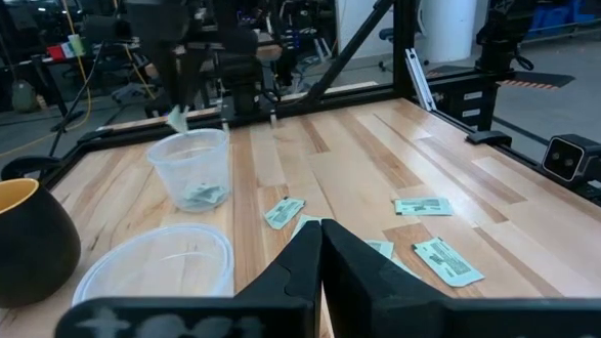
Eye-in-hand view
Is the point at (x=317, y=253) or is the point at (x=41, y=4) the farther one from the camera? the point at (x=41, y=4)
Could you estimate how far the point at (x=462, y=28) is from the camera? approximately 4077 mm
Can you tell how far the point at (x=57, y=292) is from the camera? approximately 335 mm
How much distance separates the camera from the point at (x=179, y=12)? approximately 309 mm
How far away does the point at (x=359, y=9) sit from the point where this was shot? approximately 3824 mm
